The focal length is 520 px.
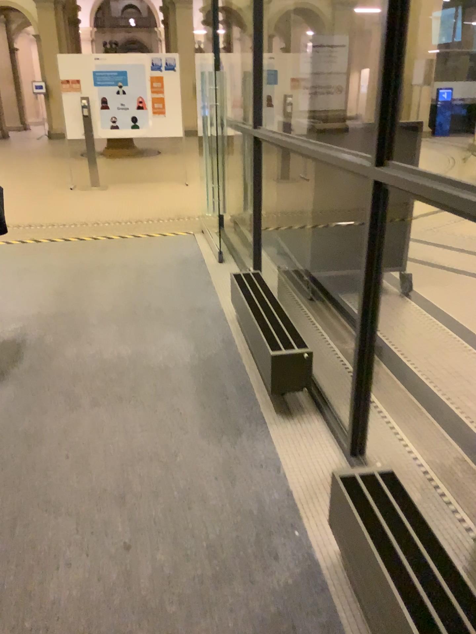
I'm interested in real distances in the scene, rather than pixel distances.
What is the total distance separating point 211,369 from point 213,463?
2.56 ft

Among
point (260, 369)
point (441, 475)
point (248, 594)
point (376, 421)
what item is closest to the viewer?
point (248, 594)

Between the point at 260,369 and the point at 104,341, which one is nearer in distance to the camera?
the point at 260,369

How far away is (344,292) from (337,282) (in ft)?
0.67

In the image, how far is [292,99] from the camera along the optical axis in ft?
15.5

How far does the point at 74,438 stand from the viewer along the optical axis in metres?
2.27

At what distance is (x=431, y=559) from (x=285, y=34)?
4.42 meters

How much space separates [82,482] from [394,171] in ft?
5.15

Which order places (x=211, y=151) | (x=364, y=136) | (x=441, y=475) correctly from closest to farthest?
(x=441, y=475)
(x=364, y=136)
(x=211, y=151)

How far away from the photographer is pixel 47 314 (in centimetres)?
358

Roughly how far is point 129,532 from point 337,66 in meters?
4.15

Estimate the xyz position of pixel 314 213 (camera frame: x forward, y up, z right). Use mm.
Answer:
(3703, 686, 550)

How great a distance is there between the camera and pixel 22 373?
2.82 meters

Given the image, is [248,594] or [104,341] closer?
[248,594]

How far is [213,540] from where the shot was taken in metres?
1.74

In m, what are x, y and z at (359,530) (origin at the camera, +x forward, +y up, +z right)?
(1.40, -0.59, 0.33)

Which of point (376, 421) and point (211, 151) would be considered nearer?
point (376, 421)

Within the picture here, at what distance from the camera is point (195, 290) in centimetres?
395

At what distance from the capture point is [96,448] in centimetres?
220

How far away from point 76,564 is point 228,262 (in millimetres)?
3121

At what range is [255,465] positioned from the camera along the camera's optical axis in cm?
209

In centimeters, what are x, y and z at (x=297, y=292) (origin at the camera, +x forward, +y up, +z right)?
(333, 11, 38)

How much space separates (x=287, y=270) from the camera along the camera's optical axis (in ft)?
12.1
